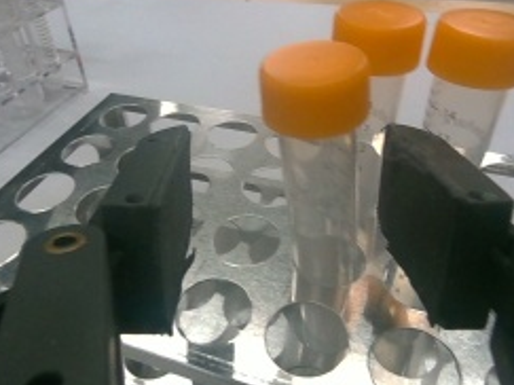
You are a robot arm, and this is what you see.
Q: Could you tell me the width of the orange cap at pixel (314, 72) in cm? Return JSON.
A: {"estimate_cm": 1.9}
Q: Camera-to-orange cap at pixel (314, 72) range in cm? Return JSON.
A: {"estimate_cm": 8.2}
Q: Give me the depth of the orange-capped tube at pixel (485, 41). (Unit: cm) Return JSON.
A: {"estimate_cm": 9.2}
